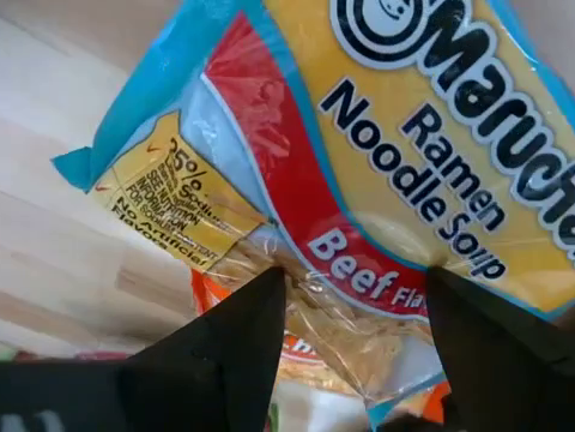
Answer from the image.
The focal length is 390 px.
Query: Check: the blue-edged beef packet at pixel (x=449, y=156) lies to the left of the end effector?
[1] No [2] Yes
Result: 1
